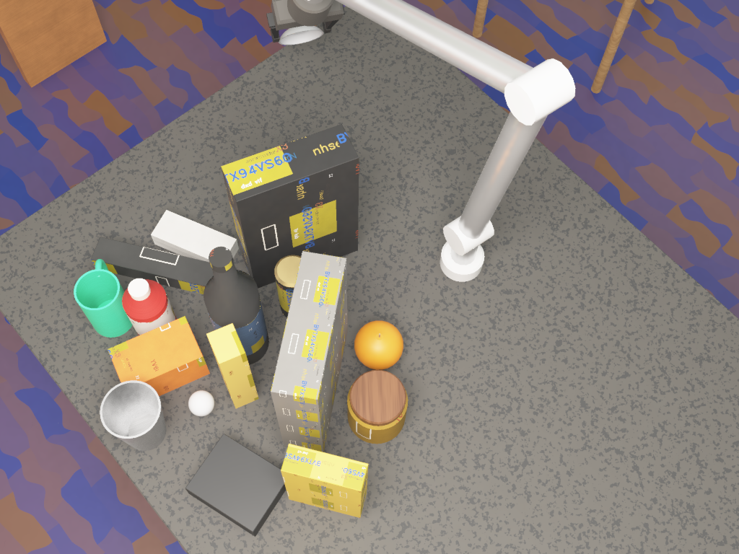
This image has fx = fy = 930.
Question: what is distance between the mug at (99, 295) and the bottle at (236, 304)
Answer: 1.0ft

Question: From where the camera stands, is pixel (1, 71) or the bottle at (236, 304) closer?
Answer: the bottle at (236, 304)

Question: Say whether the ball at (201, 403) sits closer to the lens than the bowl at (300, 34) does.
Answer: yep

Question: How far away from the viewer does the mug at (99, 295) sit?
Answer: 4.8ft

Question: Next: pixel (283, 432) or pixel (30, 431), which is closer to the camera?
Answer: pixel (283, 432)

Question: depth of pixel (444, 203)
Answer: 5.2ft

